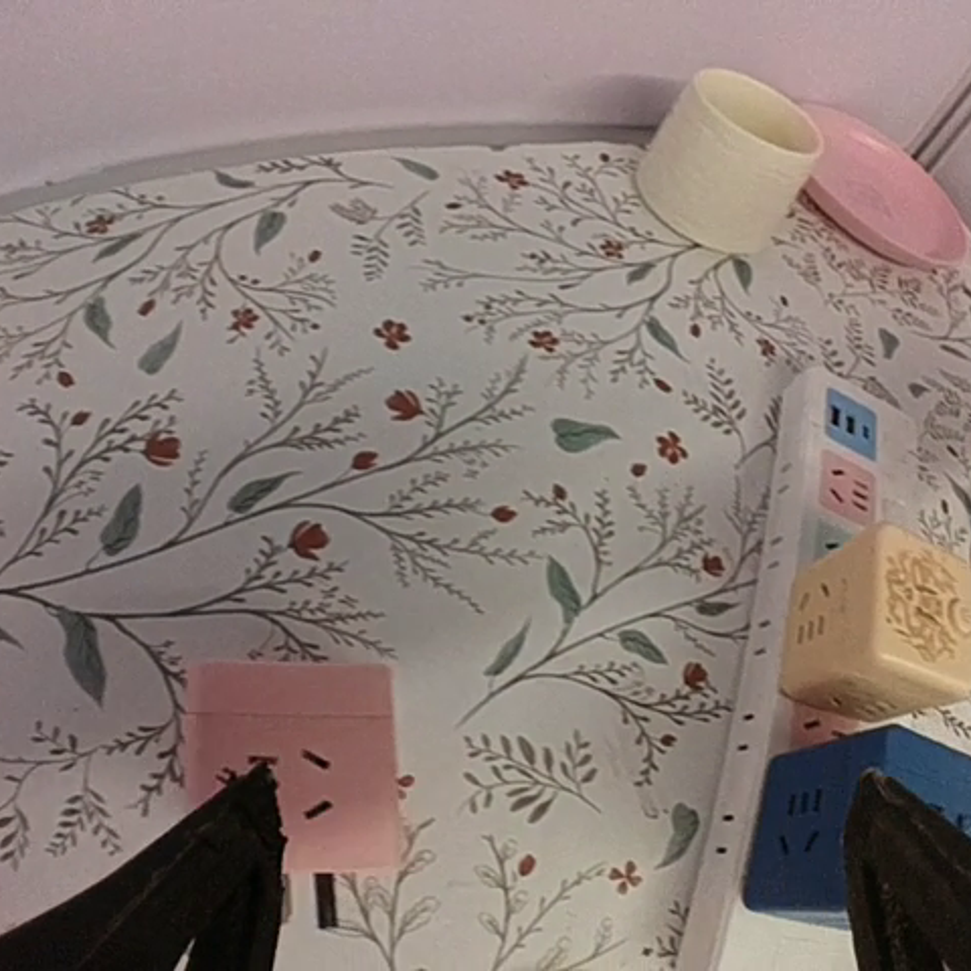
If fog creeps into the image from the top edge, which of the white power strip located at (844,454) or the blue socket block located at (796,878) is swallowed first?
the white power strip
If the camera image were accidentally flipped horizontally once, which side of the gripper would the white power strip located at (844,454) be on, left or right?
left
